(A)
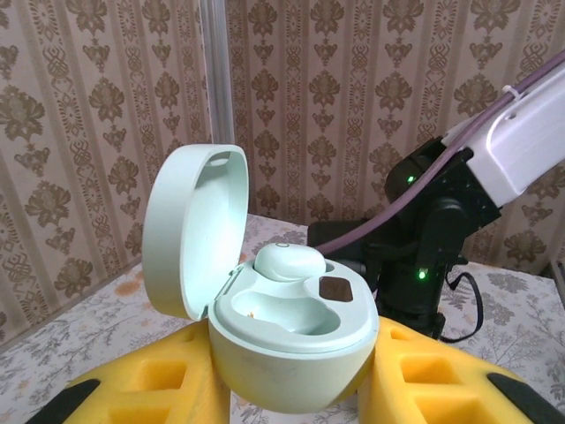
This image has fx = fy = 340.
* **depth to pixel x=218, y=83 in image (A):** 0.796 meters.
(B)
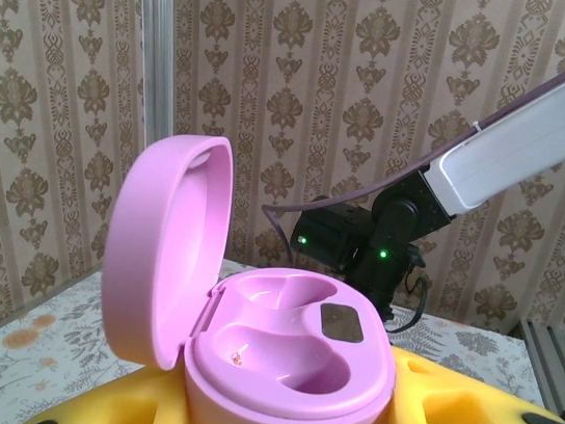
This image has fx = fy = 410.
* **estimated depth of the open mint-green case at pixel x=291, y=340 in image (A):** 0.069 meters.
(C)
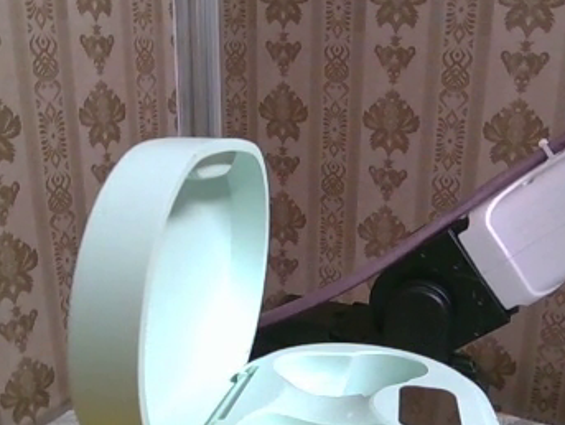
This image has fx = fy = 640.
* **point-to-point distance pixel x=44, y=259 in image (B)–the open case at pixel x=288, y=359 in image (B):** 0.678 meters.
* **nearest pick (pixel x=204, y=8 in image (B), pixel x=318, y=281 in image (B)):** Pixel x=318, y=281 in image (B).
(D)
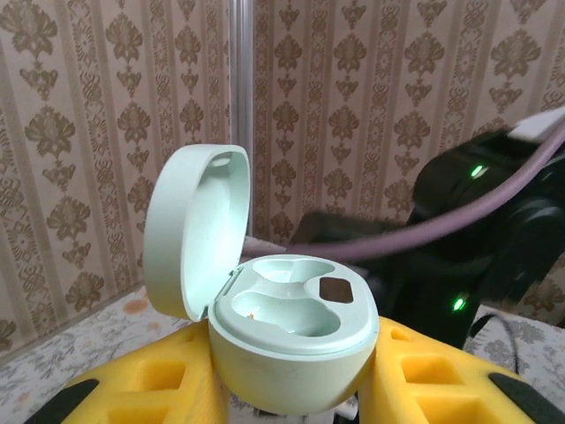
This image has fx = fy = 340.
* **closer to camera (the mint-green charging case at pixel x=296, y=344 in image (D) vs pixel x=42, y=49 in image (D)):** The mint-green charging case at pixel x=296, y=344 in image (D).
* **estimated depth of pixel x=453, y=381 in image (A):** 0.070 meters.
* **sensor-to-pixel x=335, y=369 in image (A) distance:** 0.069 meters.
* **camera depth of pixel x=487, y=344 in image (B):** 0.615 meters.
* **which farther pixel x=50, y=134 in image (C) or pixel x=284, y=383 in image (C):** Pixel x=50, y=134 in image (C).
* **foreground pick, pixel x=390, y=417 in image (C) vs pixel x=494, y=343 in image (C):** Pixel x=390, y=417 in image (C).
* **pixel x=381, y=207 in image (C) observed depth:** 0.763 meters.
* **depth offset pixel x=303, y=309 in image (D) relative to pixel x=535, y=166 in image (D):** -0.076 meters.
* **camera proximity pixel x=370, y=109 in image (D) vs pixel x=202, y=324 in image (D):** Pixel x=202, y=324 in image (D).
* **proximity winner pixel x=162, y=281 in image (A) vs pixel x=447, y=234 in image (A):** Pixel x=162, y=281 in image (A).
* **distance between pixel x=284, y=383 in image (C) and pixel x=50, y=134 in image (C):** 0.638 meters.
